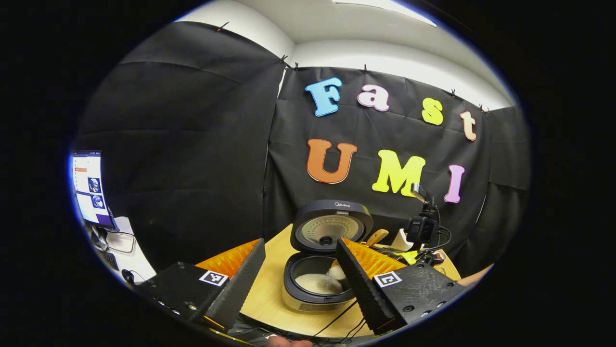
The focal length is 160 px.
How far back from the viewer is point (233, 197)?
2.813ft

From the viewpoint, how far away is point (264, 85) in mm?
862

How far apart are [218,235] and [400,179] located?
1206 mm

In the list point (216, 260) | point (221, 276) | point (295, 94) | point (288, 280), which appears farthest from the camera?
point (295, 94)

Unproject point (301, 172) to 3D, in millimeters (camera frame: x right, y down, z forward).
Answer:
(-33, -20, 995)

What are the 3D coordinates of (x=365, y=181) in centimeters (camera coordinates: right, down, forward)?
(35.3, 4.8, 88.9)

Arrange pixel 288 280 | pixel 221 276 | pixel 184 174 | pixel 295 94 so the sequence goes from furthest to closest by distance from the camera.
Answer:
pixel 295 94 → pixel 184 174 → pixel 288 280 → pixel 221 276

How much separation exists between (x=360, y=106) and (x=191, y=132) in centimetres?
103.4

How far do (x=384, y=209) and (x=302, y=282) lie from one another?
2.242 feet

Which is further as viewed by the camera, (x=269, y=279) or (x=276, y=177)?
(x=276, y=177)

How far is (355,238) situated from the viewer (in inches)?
15.89

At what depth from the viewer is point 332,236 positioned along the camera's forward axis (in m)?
0.419

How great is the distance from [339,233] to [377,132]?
0.776 meters

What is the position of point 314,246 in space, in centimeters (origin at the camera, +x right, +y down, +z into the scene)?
(2.1, 25.1, 42.5)

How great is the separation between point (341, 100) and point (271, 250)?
3.653ft

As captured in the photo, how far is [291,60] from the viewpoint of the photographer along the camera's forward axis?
0.980 meters

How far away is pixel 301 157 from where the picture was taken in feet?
3.287

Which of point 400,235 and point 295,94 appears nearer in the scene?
point 400,235

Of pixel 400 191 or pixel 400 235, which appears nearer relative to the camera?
pixel 400 235

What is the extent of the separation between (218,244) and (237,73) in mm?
1231

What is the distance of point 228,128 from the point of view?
75.4 cm

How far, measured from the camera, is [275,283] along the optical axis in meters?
0.390

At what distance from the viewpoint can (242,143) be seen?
2.799 feet
